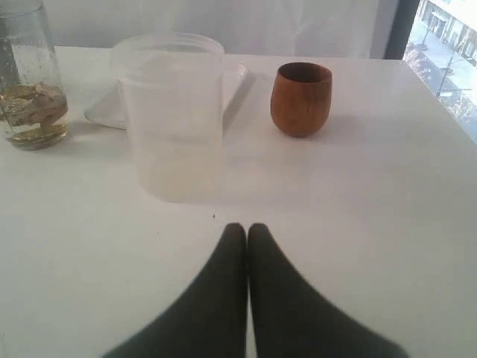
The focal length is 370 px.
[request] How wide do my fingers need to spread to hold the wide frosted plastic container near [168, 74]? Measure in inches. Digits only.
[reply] 3.5
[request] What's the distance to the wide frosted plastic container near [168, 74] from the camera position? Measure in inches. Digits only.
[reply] 12.2
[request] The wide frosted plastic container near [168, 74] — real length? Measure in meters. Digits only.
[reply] 0.166
